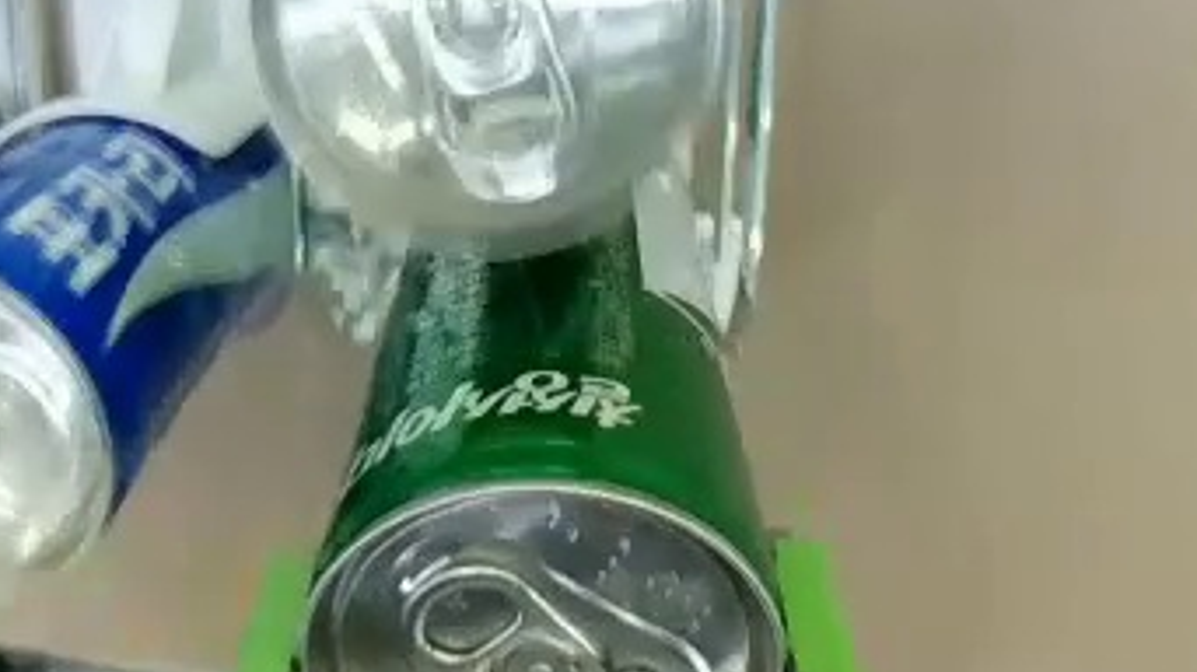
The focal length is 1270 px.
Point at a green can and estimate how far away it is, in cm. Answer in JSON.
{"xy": [547, 631], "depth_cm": 11.3}
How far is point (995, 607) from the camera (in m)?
0.32
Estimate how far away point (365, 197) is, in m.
0.14
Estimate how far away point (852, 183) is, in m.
0.28
